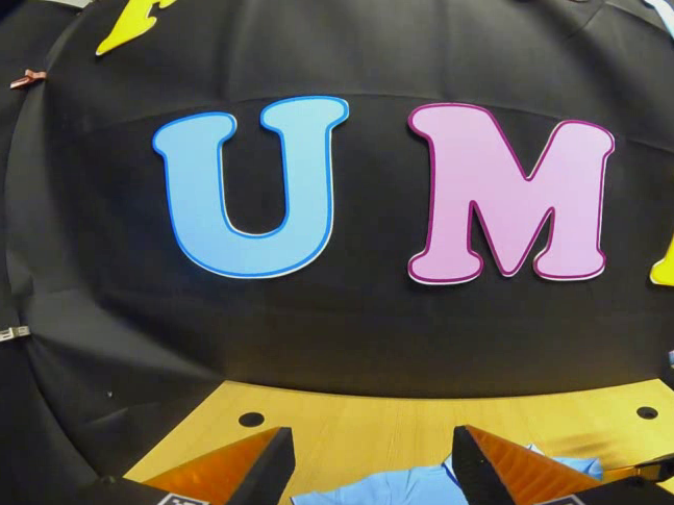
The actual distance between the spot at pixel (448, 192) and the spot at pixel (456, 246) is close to 94mm.
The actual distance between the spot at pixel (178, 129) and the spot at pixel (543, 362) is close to 807mm.
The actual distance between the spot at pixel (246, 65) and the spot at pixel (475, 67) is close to 354mm.
